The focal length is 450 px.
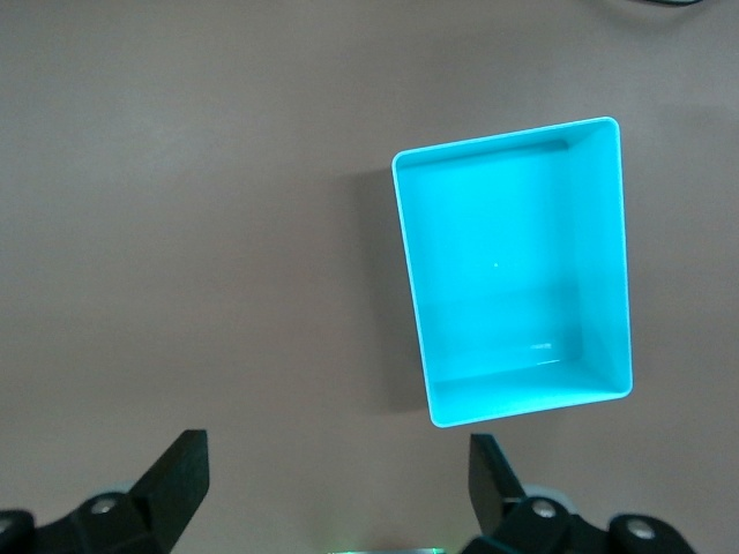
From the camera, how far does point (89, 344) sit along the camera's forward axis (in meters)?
0.607

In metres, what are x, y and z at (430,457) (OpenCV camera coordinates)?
(0.084, 0.261, 0.650)

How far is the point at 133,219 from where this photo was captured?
576 mm

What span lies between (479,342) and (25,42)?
0.681 m

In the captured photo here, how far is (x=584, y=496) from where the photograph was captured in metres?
0.667

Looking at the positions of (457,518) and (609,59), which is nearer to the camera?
(609,59)

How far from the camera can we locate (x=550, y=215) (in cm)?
58.6

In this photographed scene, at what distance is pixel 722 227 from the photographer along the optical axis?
0.592 m

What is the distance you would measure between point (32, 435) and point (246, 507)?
320 mm

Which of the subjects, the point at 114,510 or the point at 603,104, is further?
the point at 603,104

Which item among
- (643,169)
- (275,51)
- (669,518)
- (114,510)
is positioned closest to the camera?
(114,510)

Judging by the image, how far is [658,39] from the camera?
1.792 ft

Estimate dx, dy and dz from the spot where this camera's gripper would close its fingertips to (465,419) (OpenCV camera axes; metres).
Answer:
(0.123, 0.109, 0.370)

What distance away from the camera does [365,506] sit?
0.663 metres

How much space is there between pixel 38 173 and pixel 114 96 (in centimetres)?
14.1

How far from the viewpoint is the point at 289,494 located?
65.7 centimetres

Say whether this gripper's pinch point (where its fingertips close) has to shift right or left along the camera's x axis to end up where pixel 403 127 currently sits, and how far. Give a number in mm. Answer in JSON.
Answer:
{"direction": "right", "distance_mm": 50}

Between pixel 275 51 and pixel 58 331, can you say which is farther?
pixel 58 331

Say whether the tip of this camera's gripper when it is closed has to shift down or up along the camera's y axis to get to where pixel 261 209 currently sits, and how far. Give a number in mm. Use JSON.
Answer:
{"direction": "up", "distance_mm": 149}

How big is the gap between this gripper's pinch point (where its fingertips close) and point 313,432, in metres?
0.506

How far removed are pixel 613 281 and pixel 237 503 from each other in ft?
1.985

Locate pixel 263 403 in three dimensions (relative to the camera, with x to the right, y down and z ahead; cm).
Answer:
(-15.3, 17.6, 62.9)

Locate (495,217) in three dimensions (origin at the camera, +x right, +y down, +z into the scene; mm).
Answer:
(162, -80, 585)

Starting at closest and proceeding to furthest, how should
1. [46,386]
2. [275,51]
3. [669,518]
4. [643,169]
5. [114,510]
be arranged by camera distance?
[114,510]
[275,51]
[643,169]
[46,386]
[669,518]

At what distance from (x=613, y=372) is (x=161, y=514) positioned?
22.56 inches

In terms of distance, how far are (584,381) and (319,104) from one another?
19.18 inches

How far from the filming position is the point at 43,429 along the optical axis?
0.629 m
